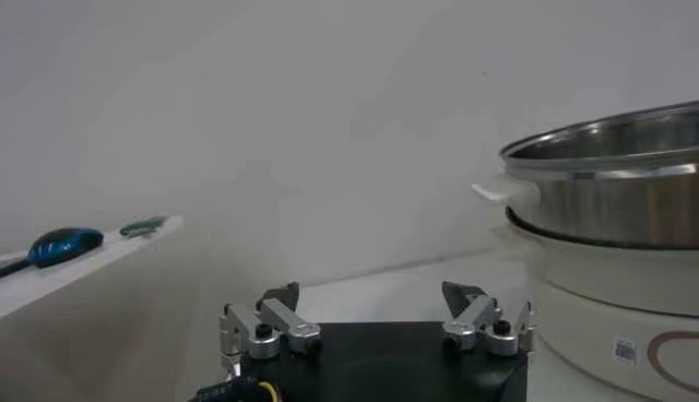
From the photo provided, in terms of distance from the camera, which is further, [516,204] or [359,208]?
[359,208]

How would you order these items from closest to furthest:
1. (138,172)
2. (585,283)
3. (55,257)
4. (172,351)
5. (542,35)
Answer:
(585,283) < (55,257) < (542,35) < (138,172) < (172,351)

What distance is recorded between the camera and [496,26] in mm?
600

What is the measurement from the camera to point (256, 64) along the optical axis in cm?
62.7

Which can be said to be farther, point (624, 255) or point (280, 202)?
point (280, 202)

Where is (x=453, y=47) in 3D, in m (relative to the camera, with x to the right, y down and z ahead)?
(0.173, -0.268, 0.610)

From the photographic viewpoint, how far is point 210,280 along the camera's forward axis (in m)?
0.736

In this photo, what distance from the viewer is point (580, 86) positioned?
61.5 centimetres

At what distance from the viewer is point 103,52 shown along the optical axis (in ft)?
2.062

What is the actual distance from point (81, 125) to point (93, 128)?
0.074 feet

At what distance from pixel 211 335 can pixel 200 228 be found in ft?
0.796

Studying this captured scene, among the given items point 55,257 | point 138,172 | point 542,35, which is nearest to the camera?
point 55,257

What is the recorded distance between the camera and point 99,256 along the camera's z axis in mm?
450

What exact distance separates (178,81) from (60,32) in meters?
0.216

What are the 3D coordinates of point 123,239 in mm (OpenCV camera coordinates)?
(-319, 49, 496)

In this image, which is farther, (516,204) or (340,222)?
(340,222)

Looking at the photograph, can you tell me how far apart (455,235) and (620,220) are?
1.388 ft

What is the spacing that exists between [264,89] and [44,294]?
43.3cm

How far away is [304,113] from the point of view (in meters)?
0.646

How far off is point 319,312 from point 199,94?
44.0 cm

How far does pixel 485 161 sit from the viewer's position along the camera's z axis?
0.657 m

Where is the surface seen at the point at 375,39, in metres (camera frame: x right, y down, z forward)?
(0.038, -0.281, 0.612)

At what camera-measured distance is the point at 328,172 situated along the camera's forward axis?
0.671 meters
